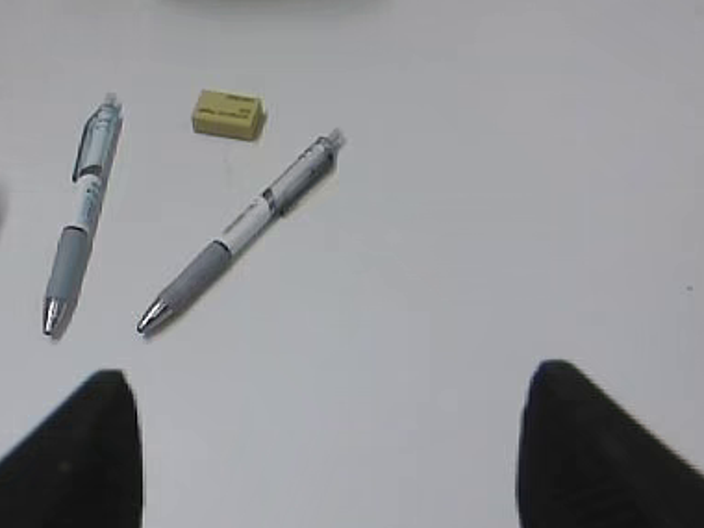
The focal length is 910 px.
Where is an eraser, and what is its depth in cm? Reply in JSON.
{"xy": [234, 115], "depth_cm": 46.1}
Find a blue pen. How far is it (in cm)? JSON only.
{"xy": [102, 132], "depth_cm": 45.8}
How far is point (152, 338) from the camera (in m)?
0.39
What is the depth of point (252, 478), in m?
0.35
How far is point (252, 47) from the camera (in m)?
0.51
